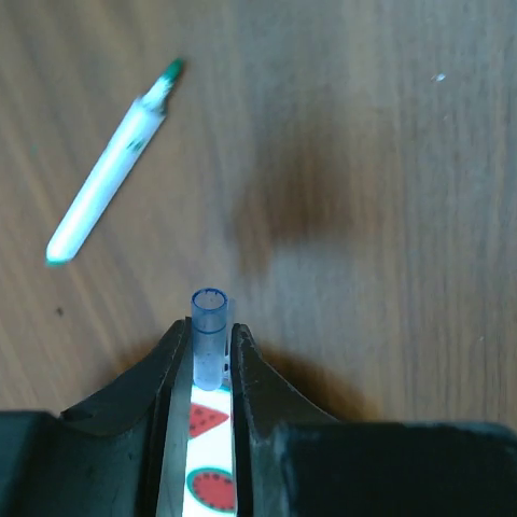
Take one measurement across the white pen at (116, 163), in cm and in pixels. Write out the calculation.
Real size: about 1.2 cm
Edge pixels: (102, 154), (128, 171)
Apparent size = sqrt((128 - 102)^2 + (171 - 154)^2) = 31 px
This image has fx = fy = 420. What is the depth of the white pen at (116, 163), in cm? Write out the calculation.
Depth = focal length * real size / apparent size = 420 * 1.2 / 31 = 16.3 cm
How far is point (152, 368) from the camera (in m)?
0.097
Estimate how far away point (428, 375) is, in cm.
18.6
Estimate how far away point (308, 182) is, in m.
0.161
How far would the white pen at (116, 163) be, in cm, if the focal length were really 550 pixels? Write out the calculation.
Depth = focal length * real size / apparent size = 550 * 1.2 / 31 = 21.3 cm
